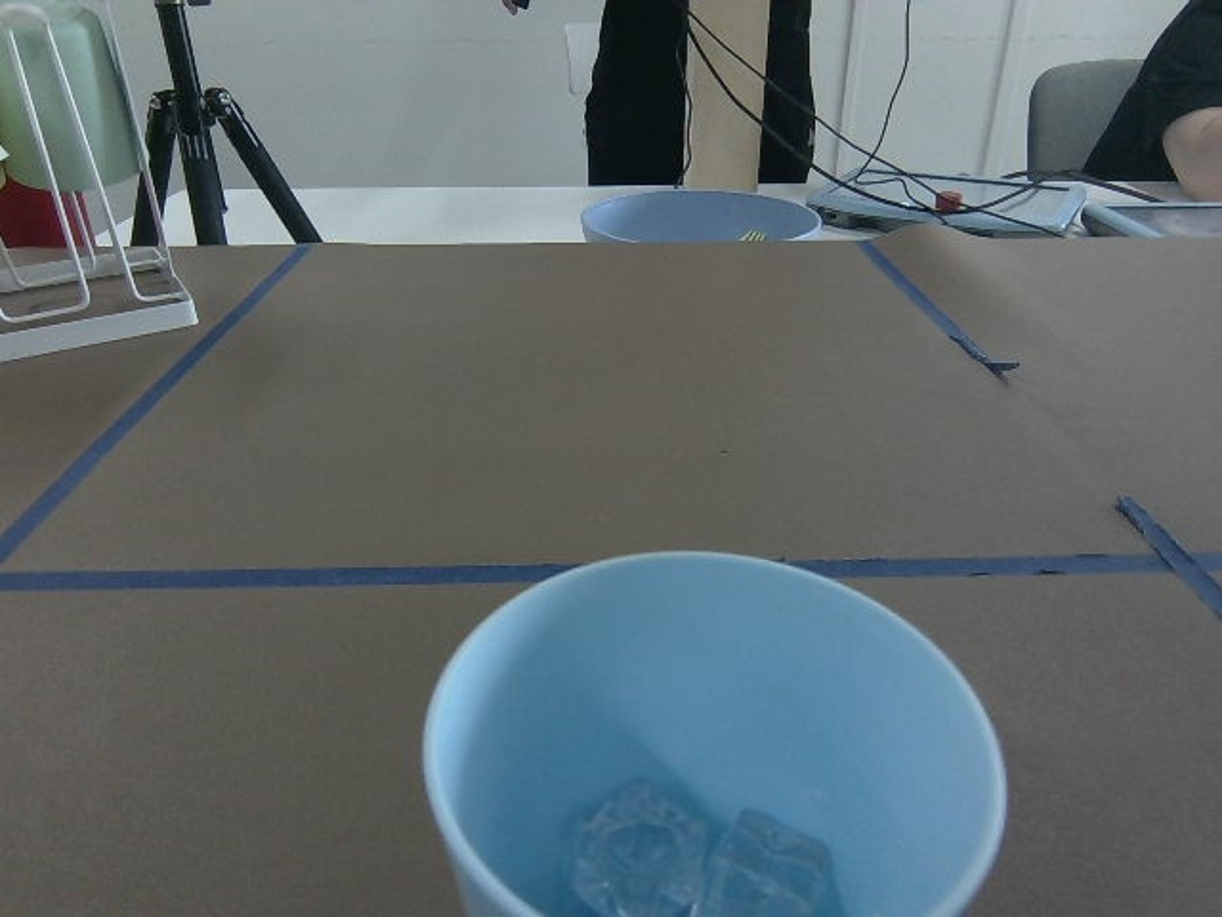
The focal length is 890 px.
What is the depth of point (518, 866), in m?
0.151
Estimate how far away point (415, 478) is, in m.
0.350
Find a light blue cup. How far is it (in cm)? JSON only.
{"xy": [745, 682], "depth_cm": 15.5}
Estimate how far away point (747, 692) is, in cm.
15.6
